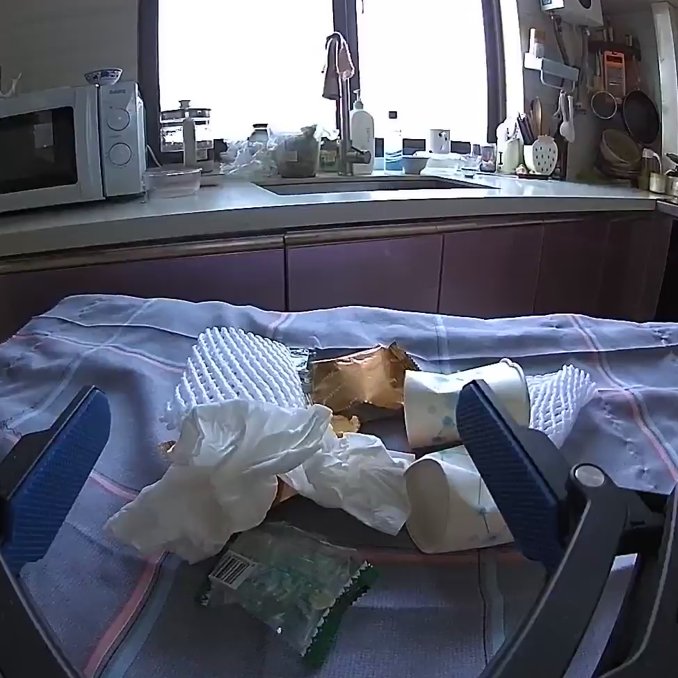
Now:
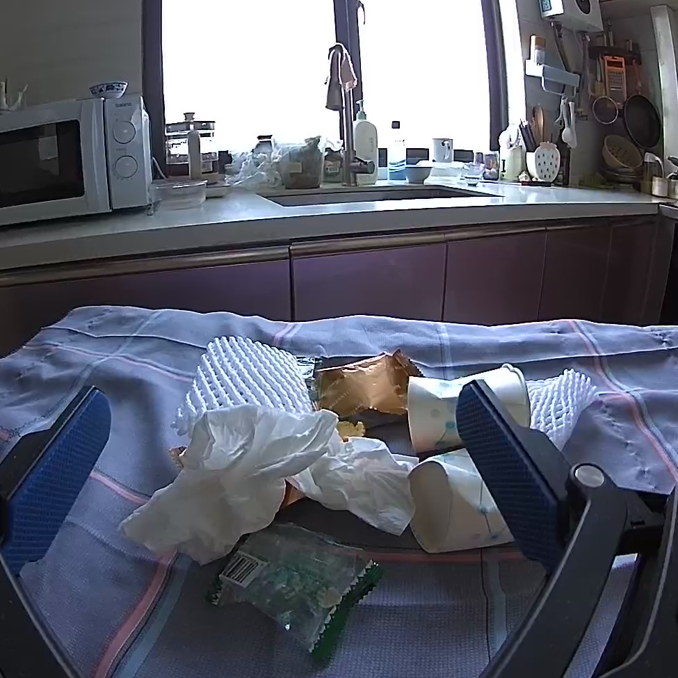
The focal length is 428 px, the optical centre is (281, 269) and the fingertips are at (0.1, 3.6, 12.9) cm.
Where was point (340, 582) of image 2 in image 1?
[334, 584]
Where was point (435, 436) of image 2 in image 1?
[432, 432]
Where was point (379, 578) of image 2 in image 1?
[373, 580]
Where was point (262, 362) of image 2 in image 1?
[254, 354]
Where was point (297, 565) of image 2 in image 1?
[289, 566]
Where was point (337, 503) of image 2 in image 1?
[331, 501]
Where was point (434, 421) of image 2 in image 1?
[431, 417]
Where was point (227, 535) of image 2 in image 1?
[217, 534]
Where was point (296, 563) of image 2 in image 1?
[288, 564]
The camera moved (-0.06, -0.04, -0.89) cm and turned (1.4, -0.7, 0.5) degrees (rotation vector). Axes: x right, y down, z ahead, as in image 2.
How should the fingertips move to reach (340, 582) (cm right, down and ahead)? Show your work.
In image 1: (334, 584)
Lens distortion: noticeable, but triangulation still works here
Corrected for the turn = (334, 584) rotated by (-1.4, 0.7, -0.5) degrees = (343, 600)
Shift in y = 600 - 582 = 18 px
Pixels from centre = 600 - 269 = 331 px
Depth = (focal length * move down - pixels from centre * move ahead) / shift = (428 * (-0.04) - 331 * (-0.89)) / 18 = (-17.12 - (-294.59)) / 18 = 277.47 / 18 = 15.4 cm
Right of the camera ≈ 2.7 cm
Down from the camera ≈ 14.1 cm
Offset = (right, down, depth) - fingertips = (2.7, 14.1, 15.4) - (0.1, 3.6, 12.9) = (2.6, 10.5, 2.5) cm
Would the fingertips close on that exact spot? no
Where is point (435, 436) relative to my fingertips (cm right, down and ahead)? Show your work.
In image 1: (432, 432)
Lens distortion: too large to triangulate
Depth ≈ 24.0 cm
Right of the camera ≈ 9.7 cm
Down from the camera ≈ 10.4 cm
Offset = (right, down, depth) - fingertips = (9.7, 10.4, 24.0) - (0.1, 3.6, 12.9) = (9.6, 6.8, 11.1) cm
Would the fingertips close on that exact spot? no
